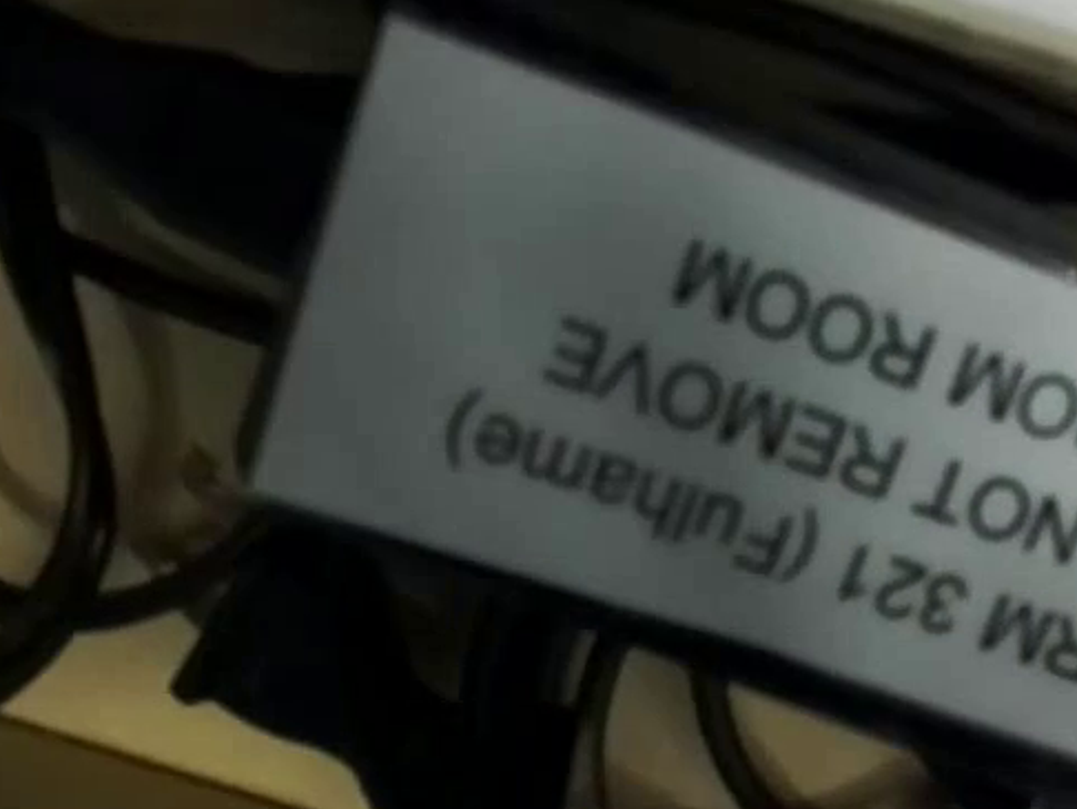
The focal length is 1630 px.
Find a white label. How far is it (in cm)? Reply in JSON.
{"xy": [688, 391], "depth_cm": 13.1}
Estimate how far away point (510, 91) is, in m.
0.123
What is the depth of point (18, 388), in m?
0.186
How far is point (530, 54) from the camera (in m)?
0.123
